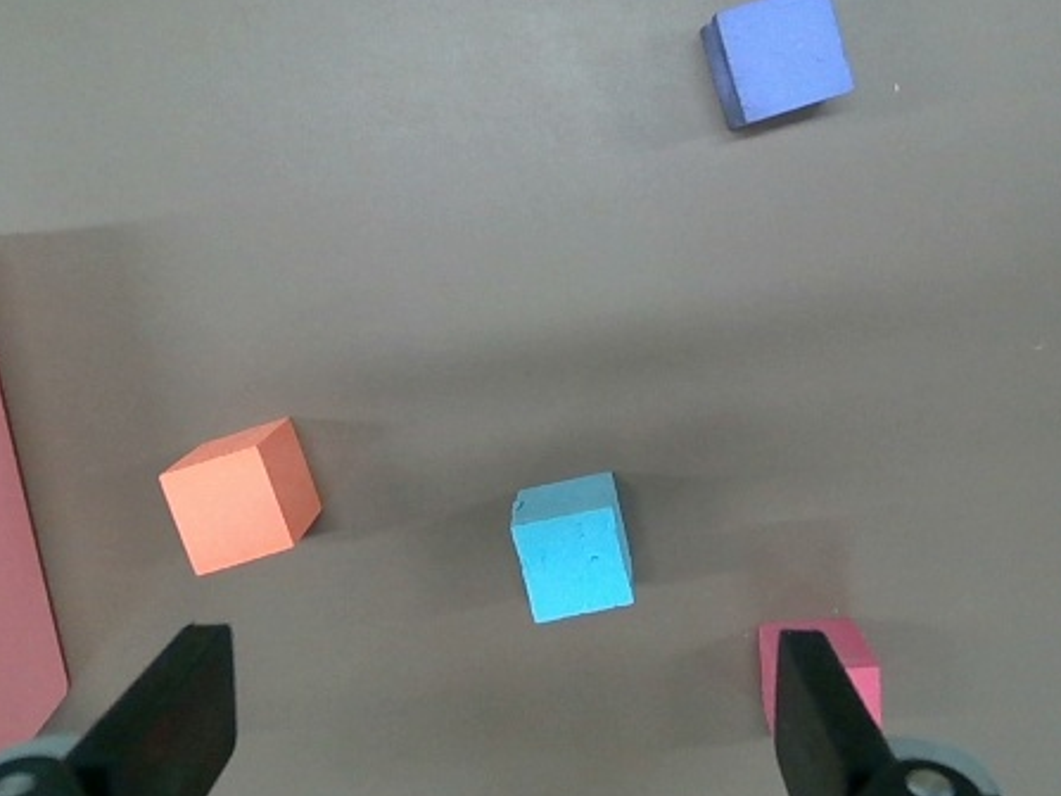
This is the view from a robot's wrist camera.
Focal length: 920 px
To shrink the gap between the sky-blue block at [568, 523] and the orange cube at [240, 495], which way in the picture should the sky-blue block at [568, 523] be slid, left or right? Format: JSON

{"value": "left"}

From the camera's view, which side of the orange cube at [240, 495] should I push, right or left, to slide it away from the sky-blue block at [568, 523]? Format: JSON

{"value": "right"}

